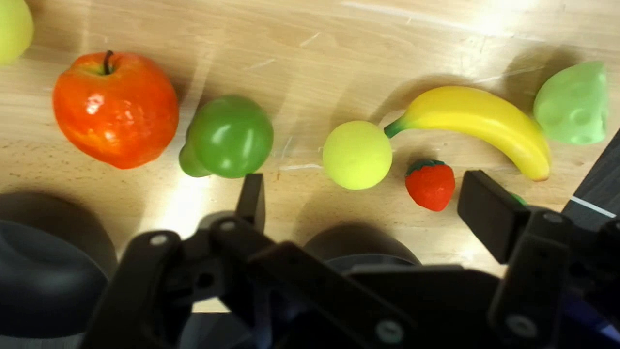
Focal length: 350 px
depth at pixel (x=31, y=271) (cm): 38.2
3D distance between pixel (x=558, y=309) and pixel (x=504, y=229) (cm): 6.2
pixel (x=81, y=45) depth value (cm): 26.8
distance pixel (x=391, y=182) to pixel (x=452, y=136) (cm): 7.4
distance camera to pixel (x=504, y=229) (cm): 13.2
pixel (x=391, y=182) depth (cm): 36.5
range to pixel (x=558, y=309) (cm): 7.4
